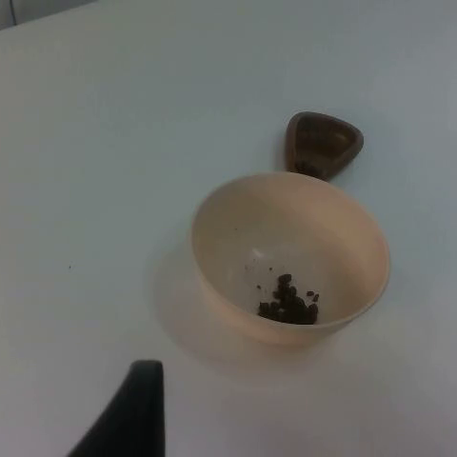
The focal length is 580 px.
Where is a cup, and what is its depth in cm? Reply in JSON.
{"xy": [324, 143], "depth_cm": 58.3}
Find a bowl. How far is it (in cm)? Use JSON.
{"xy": [290, 248], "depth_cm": 50.0}
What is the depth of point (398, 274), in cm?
49.5
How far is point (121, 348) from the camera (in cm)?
43.7
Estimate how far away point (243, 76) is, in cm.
67.4
